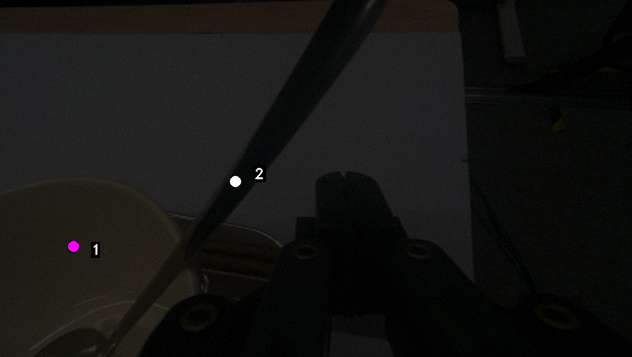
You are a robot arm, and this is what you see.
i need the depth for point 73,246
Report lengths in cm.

12.2 cm

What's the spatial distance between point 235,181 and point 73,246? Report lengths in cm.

9.6 cm

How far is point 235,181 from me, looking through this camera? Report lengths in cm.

6.7 cm

